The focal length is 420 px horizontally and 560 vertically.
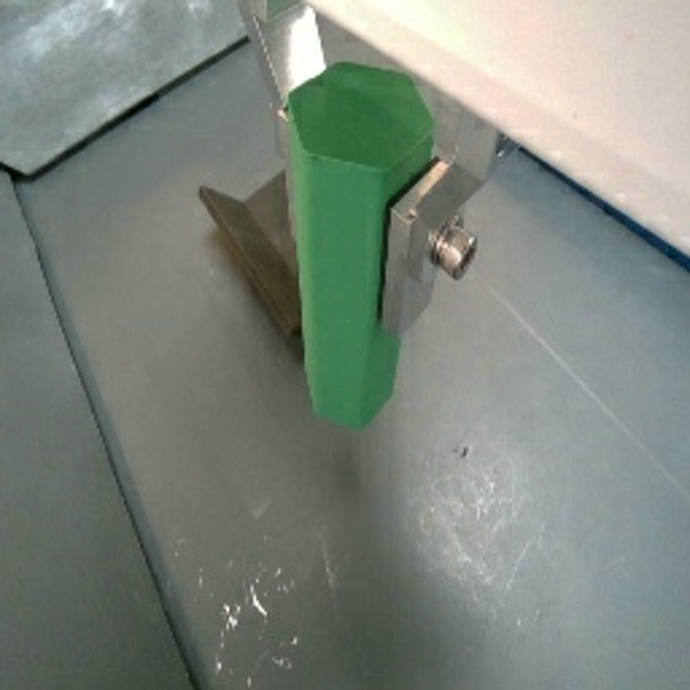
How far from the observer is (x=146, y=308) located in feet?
1.011

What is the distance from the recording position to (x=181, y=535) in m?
0.242

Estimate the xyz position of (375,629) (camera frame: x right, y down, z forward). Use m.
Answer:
(0.020, 0.109, 0.214)

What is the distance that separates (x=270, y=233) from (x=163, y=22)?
0.718ft

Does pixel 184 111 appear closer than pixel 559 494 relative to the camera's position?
No

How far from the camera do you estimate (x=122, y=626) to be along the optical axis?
206 millimetres

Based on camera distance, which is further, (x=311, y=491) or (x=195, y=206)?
(x=195, y=206)

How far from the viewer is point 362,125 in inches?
4.43

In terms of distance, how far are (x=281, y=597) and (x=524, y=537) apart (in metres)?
0.132

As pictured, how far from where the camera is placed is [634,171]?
0.063 m

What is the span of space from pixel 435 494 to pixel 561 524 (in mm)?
67

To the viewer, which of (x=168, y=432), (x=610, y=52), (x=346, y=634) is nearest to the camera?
(x=610, y=52)

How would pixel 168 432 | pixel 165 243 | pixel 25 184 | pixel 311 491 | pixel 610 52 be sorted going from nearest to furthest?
1. pixel 610 52
2. pixel 311 491
3. pixel 168 432
4. pixel 165 243
5. pixel 25 184

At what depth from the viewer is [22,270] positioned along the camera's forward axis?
0.308 meters

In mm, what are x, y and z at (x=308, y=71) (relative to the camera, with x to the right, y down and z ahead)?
(-9, -63, 129)

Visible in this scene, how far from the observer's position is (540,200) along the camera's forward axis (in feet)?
1.016

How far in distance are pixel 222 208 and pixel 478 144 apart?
9.03 inches

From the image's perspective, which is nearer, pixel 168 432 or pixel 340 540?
pixel 340 540

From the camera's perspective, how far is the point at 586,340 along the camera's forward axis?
26.3 cm

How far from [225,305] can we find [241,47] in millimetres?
240

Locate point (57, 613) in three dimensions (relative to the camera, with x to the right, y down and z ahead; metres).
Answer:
(-0.131, 0.095, 0.196)

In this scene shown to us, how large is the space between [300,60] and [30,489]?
21.5cm

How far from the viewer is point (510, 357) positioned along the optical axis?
0.866 feet
